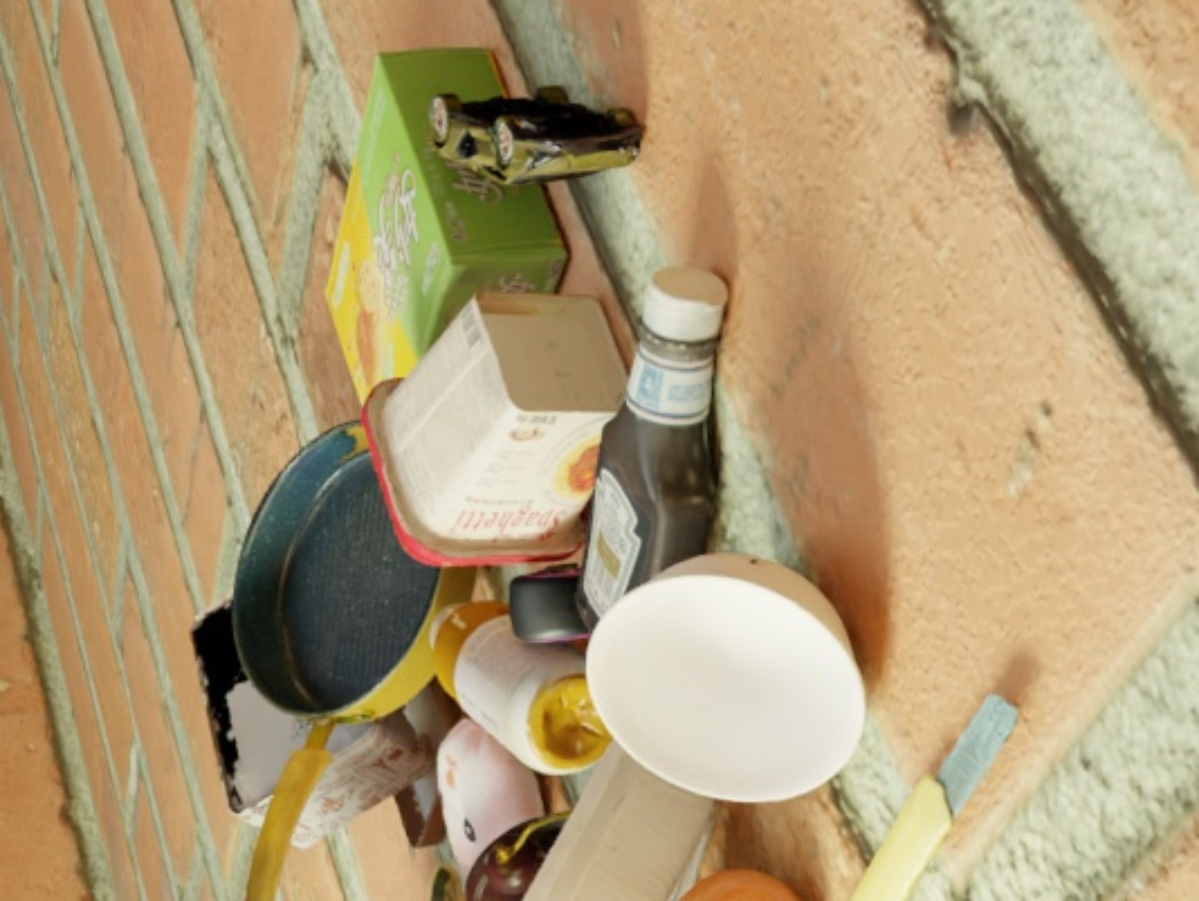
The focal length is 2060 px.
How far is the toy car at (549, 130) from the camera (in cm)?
102.1
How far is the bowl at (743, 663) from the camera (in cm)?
87.3
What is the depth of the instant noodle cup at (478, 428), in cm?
107.0
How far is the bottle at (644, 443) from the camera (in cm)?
97.2
